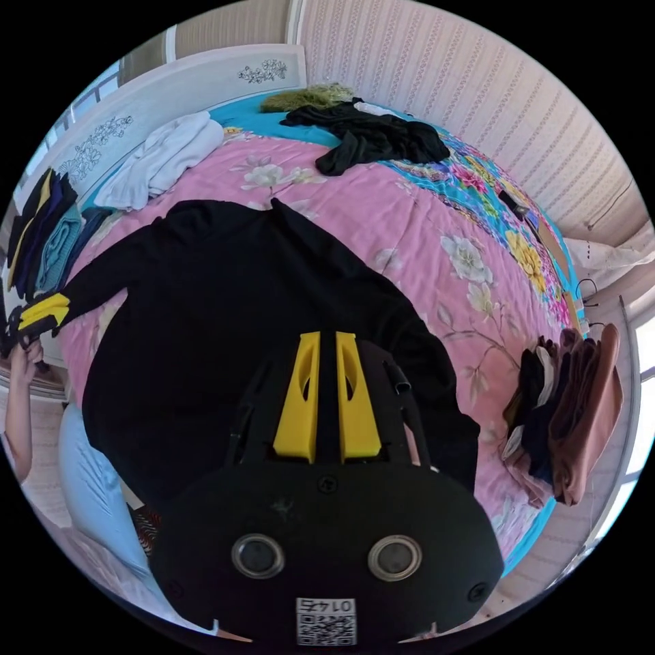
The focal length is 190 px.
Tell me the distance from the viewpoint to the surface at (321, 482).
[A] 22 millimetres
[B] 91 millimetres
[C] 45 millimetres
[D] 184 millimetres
[C] 45 millimetres
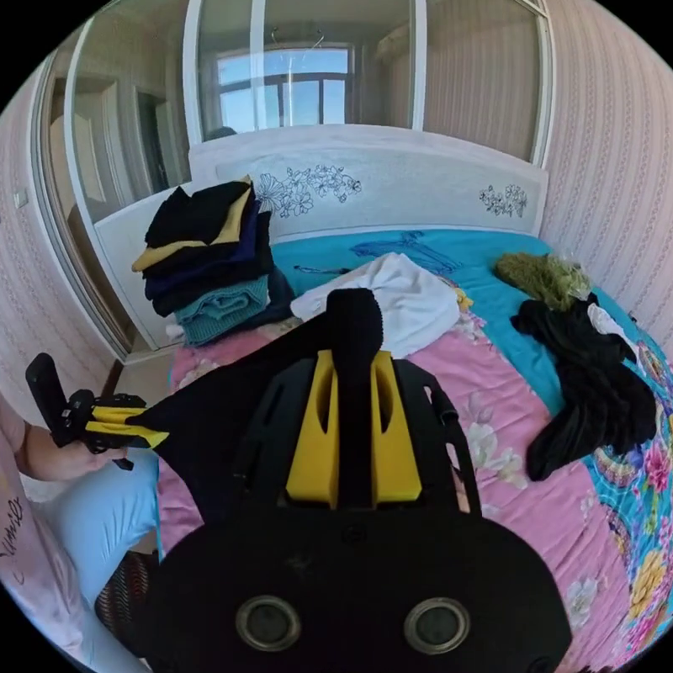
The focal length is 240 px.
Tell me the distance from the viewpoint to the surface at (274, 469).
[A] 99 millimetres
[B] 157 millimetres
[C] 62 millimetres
[C] 62 millimetres
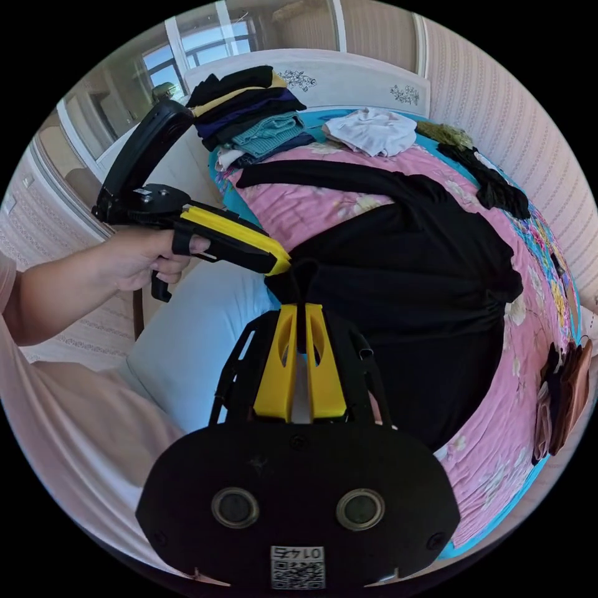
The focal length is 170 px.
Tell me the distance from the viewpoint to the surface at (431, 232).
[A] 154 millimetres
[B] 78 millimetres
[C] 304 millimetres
[C] 304 millimetres
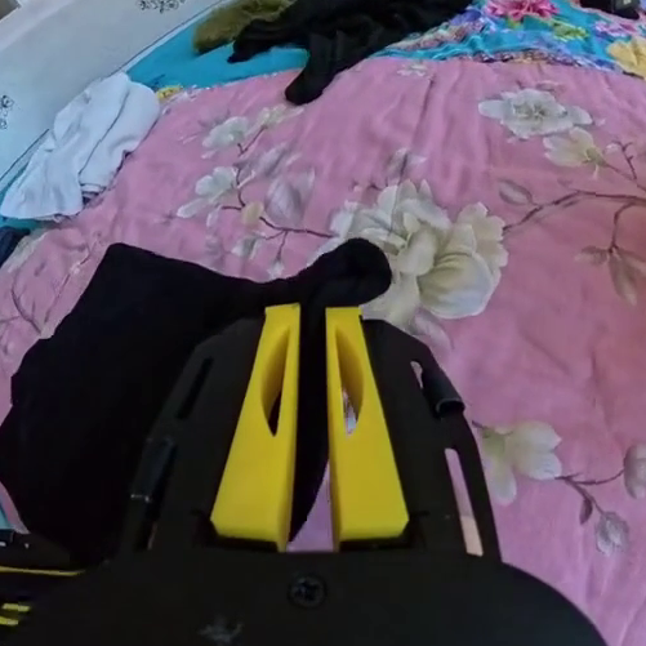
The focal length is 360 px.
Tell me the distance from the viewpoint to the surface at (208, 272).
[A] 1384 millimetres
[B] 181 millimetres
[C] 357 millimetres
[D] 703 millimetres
[C] 357 millimetres
